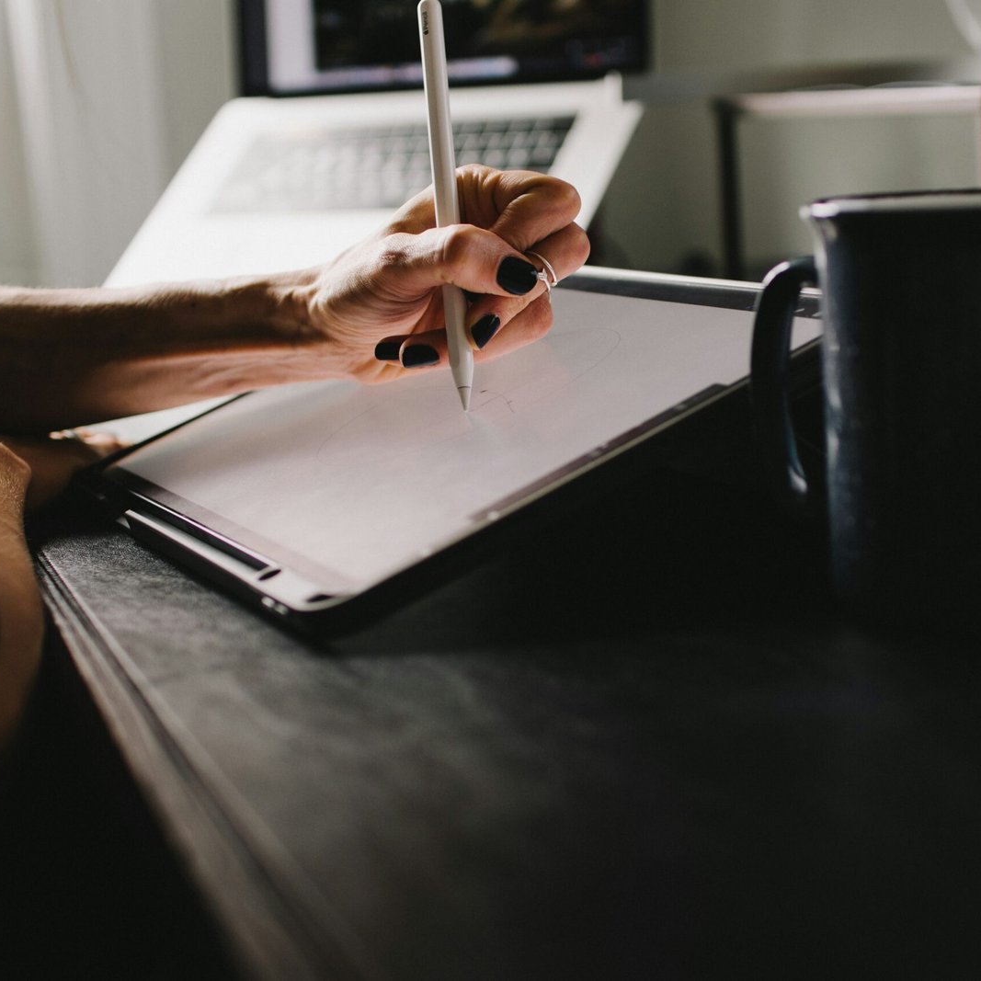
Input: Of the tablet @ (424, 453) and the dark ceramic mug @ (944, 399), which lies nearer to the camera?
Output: The dark ceramic mug, I think.
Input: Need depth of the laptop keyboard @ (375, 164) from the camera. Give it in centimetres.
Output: About 108.5 cm.
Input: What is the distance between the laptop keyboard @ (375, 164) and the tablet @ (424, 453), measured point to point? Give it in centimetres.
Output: It's about 53.2 cm.
